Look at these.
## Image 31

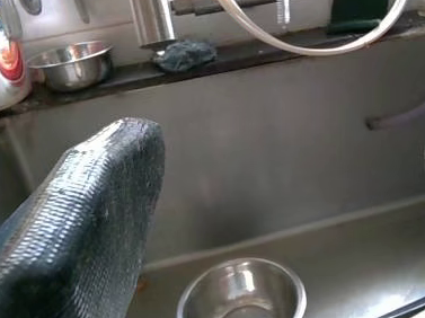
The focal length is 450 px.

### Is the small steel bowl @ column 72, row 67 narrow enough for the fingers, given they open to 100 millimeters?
yes

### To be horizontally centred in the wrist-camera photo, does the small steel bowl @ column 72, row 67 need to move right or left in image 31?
right

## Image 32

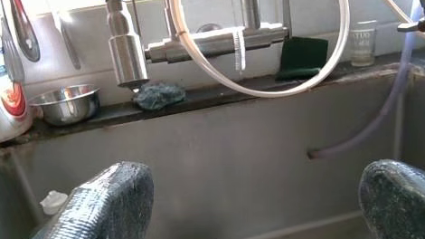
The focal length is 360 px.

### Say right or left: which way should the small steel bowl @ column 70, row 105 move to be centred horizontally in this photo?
right

